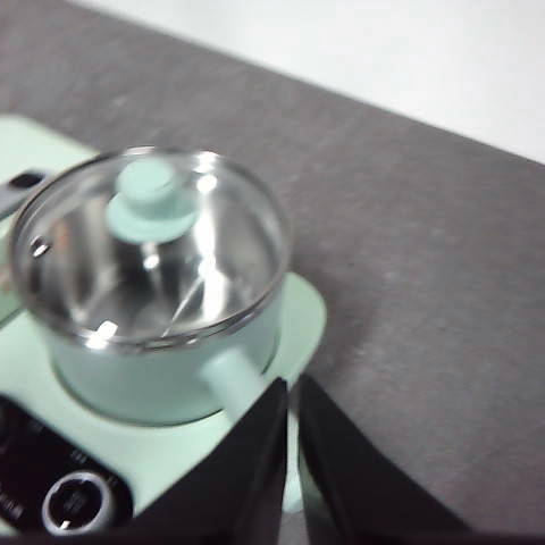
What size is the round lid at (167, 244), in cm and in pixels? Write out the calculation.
Physical size ≈ 15.5 cm
Endpoints: (13, 273), (286, 222)
Apparent size = √((286 - 13)² + (273 - 222)²) = 278 px
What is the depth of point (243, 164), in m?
0.594
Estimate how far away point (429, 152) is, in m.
0.646
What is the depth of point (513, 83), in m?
0.608
